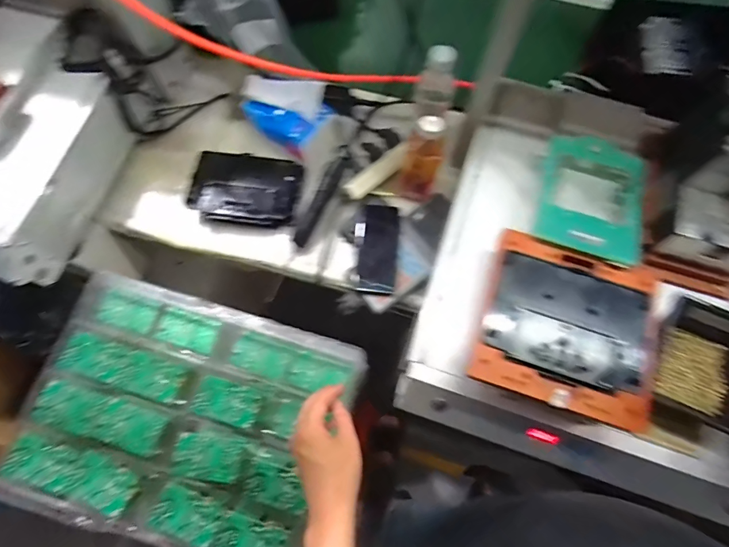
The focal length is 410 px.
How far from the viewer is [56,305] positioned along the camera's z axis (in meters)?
0.738

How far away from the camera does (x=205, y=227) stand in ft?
2.527

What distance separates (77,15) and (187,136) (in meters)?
0.244

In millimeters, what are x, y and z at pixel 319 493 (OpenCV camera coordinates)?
(-47, 231, 430)

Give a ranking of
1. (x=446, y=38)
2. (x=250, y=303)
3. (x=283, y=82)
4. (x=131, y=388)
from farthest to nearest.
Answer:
(x=446, y=38)
(x=250, y=303)
(x=283, y=82)
(x=131, y=388)

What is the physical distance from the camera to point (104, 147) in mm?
714

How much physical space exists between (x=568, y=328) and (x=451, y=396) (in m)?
0.165

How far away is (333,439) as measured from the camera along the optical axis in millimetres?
458

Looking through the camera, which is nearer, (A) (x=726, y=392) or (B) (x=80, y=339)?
(A) (x=726, y=392)

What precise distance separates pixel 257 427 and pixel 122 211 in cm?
48.3

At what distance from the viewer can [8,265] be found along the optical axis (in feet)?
2.100

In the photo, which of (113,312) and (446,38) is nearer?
(113,312)

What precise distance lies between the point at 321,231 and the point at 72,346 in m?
0.447

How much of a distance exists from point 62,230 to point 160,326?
22.5 cm

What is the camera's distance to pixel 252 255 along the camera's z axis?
762mm

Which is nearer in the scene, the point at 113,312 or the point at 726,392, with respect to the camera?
the point at 726,392

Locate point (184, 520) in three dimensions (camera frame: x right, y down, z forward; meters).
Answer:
(-0.266, 0.365, 0.605)

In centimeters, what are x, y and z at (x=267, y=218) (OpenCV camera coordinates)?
(-17.9, -10.2, 75.0)

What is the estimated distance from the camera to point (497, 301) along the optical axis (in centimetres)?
50.7

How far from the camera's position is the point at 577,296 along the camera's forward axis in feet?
1.658

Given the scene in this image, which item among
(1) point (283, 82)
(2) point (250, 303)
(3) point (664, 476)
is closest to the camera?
(3) point (664, 476)

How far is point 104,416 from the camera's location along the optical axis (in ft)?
2.089

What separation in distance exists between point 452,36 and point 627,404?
122.9 cm
